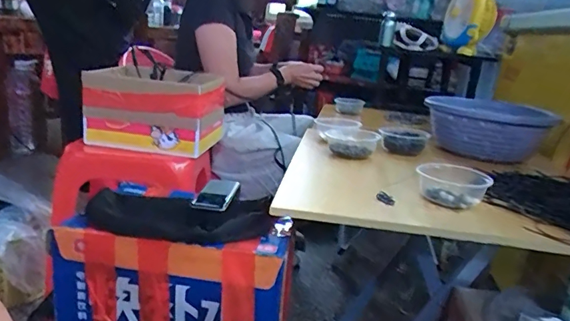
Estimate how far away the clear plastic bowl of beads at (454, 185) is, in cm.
75.5
